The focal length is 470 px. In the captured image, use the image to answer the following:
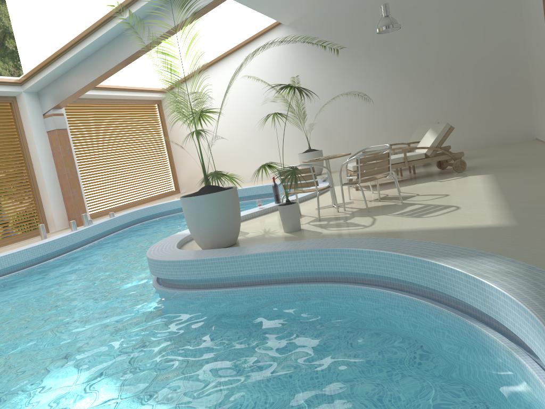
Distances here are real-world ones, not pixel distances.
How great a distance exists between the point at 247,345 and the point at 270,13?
10.1 meters

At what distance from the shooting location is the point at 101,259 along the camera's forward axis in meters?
7.52

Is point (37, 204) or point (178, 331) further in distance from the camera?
point (37, 204)

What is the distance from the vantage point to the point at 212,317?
390cm

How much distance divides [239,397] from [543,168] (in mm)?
6113

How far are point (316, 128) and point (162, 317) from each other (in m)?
9.91

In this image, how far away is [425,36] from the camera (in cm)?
1183

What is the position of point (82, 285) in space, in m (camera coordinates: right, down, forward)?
(-2.39, 1.01, 5.94)

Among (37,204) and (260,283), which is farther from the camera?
(37,204)

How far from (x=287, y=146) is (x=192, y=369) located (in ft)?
36.3

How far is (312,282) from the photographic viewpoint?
4.31m

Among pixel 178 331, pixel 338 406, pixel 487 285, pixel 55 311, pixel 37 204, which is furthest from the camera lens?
pixel 37 204

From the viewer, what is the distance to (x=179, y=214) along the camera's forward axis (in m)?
11.6

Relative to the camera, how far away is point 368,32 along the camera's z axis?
12.3 metres

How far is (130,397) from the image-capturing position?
2.80m

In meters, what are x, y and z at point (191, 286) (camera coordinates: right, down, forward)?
(-0.84, 0.85, 4.88)

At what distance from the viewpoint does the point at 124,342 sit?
3709 mm

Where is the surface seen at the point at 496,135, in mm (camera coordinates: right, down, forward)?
(5542, -1703, 11661)

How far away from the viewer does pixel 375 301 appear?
141 inches

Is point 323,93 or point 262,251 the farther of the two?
point 323,93

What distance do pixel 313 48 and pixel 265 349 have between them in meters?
11.2

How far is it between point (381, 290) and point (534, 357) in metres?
1.45

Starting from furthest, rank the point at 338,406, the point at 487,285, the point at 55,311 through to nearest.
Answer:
the point at 55,311 → the point at 487,285 → the point at 338,406
